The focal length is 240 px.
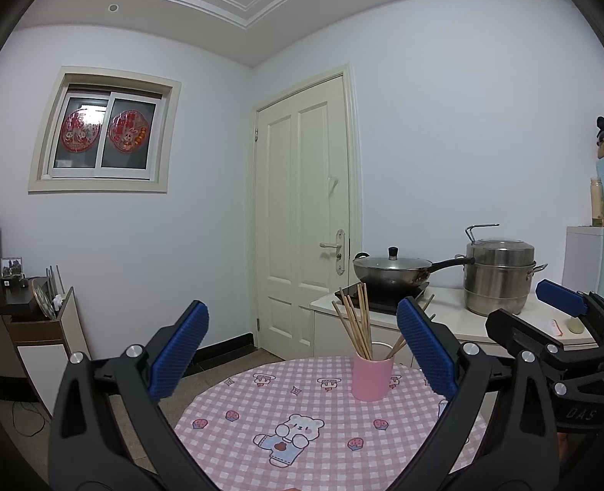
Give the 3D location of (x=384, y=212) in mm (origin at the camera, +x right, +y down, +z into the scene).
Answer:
(413, -164, 1135)

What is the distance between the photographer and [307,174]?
145.0cm

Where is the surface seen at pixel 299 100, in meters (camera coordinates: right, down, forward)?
(-0.016, -1.016, 1.445)

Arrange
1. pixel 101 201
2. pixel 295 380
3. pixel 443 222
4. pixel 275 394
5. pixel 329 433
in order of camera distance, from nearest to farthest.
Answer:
pixel 329 433 → pixel 275 394 → pixel 295 380 → pixel 443 222 → pixel 101 201

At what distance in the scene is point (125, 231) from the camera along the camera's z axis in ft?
3.885

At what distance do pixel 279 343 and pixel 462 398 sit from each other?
184.7 cm

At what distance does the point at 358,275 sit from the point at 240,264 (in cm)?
121.1

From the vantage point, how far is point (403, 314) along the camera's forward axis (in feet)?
0.336

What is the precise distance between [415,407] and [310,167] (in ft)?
4.461

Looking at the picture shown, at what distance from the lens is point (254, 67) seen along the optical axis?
5.767 feet

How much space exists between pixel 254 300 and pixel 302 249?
0.688m

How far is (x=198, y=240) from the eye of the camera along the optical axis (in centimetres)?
157.9

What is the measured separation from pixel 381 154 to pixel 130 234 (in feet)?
5.083

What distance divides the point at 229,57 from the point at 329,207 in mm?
1668

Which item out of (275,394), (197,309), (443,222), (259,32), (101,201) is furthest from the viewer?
(259,32)

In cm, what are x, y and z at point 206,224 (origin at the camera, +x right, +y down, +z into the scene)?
(-69.2, -14.9, 161.6)

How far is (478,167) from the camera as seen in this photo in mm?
798

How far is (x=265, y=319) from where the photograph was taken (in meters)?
1.821

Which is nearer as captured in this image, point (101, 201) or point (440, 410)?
point (440, 410)

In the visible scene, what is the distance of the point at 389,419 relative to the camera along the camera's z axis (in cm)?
33.1

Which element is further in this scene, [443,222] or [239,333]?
[239,333]

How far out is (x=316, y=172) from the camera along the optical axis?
4.581ft

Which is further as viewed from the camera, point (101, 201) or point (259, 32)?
point (259, 32)
